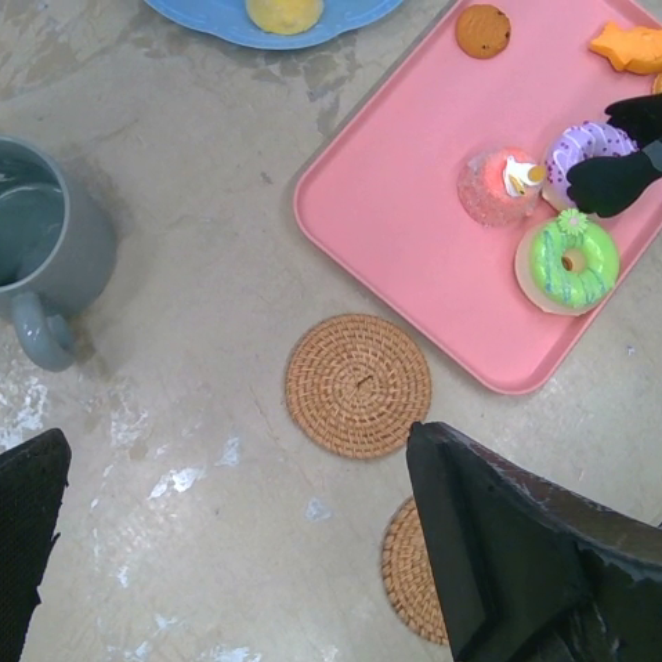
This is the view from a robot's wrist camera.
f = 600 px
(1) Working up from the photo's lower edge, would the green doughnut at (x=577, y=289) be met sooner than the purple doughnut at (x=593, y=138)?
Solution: yes
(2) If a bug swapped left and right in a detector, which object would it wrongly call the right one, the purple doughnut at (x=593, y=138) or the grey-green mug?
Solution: the grey-green mug
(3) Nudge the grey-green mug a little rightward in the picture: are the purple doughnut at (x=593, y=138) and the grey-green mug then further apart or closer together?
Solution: closer together
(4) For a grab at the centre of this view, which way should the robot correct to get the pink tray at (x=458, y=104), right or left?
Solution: right
